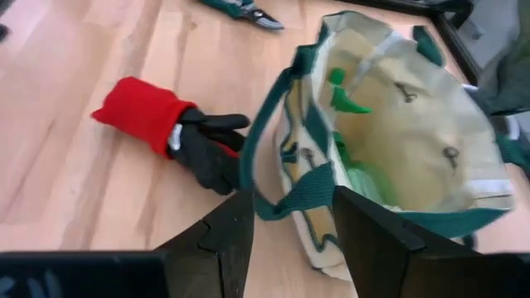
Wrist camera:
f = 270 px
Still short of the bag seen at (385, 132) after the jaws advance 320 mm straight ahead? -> No.
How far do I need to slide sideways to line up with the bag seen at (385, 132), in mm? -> right 106
